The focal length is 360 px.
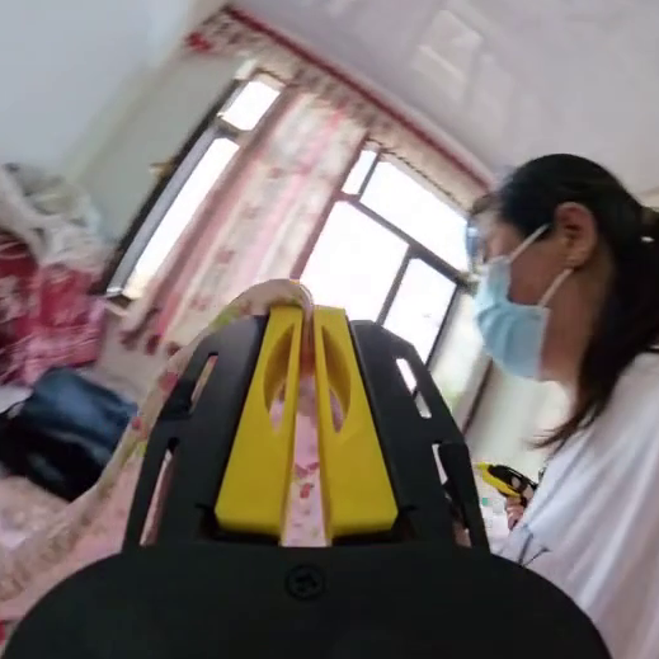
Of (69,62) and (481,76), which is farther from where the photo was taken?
(481,76)

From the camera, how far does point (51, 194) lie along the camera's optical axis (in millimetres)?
1517

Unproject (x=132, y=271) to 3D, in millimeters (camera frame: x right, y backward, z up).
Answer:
(-1395, -2276, 401)

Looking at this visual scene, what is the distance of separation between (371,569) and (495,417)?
3307 millimetres

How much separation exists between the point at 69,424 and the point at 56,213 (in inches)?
49.65

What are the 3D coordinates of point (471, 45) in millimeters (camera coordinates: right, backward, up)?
(1026, -1892, 1952)

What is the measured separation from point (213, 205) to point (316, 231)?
32.45 inches

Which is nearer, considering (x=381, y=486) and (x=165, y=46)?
(x=381, y=486)

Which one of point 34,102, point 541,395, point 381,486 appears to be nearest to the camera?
point 381,486

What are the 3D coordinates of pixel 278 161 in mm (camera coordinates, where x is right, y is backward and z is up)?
(-399, -2634, 1333)

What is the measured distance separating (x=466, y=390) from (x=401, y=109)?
270.7cm

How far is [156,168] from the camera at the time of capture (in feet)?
7.225

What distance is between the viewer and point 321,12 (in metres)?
2.123

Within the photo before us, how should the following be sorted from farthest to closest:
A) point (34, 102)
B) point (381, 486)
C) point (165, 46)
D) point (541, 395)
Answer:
1. point (541, 395)
2. point (165, 46)
3. point (34, 102)
4. point (381, 486)

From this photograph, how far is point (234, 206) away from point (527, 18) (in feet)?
7.970

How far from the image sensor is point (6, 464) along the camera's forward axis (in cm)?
73.7

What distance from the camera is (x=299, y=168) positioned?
2.686m

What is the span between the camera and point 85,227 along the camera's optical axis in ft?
5.619

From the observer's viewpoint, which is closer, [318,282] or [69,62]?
[69,62]

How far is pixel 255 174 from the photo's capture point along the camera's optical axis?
257.7 centimetres

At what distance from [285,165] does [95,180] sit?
57.69 inches

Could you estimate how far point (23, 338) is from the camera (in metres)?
1.290

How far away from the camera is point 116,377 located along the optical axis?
7.002 feet
